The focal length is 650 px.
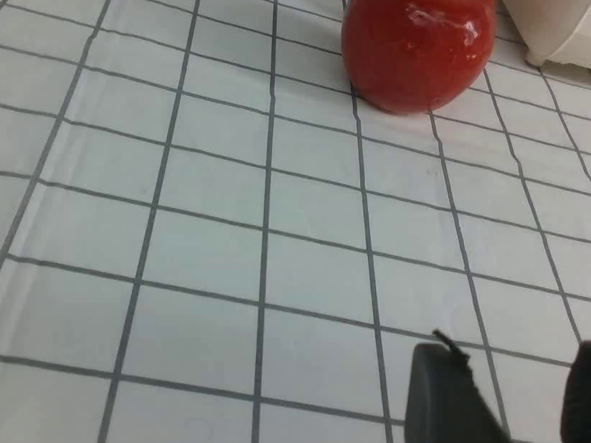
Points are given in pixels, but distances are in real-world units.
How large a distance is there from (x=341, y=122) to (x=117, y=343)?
0.184 metres

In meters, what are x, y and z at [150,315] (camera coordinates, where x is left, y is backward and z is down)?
(0.051, -0.224, 0.033)

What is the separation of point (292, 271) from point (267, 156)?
2.77 inches

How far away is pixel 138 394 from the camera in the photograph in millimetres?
202

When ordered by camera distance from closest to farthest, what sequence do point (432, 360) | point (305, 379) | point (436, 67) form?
1. point (432, 360)
2. point (305, 379)
3. point (436, 67)

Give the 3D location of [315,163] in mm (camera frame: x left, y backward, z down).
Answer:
(-10, -316, -28)

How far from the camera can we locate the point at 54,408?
190 millimetres

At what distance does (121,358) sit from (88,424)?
0.97 inches

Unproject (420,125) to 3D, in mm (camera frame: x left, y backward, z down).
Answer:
(-70, -369, -54)

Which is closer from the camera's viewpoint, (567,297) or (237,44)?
(567,297)

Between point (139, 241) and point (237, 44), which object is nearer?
point (139, 241)

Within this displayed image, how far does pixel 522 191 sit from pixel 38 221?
249 millimetres

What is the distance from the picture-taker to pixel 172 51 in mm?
343

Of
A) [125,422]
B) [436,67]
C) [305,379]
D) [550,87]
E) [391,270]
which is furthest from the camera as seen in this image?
[550,87]

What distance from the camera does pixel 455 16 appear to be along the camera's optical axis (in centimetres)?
32.2

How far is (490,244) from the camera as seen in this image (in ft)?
1.031

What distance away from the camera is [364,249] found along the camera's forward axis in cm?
28.3

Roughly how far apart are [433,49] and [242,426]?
20.9cm

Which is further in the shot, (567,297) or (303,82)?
(303,82)

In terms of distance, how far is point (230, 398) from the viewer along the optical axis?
0.692ft

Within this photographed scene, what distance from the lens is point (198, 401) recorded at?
0.207 m

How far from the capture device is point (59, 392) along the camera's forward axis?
19.4cm

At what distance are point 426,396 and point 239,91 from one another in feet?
0.856
